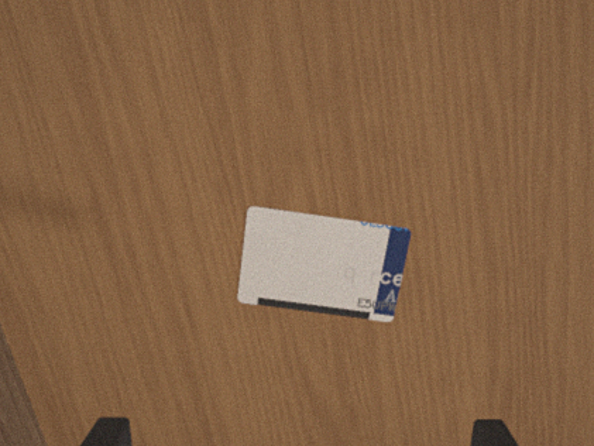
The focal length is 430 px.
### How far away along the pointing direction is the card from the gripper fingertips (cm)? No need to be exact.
12 centimeters

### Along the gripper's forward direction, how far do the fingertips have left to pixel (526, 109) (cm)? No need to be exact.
12 centimeters

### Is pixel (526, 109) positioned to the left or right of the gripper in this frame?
Right

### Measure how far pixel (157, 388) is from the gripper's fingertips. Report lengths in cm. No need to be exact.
16 centimeters

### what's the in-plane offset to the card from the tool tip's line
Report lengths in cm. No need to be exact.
Right 1 centimeter, up 1 centimeter

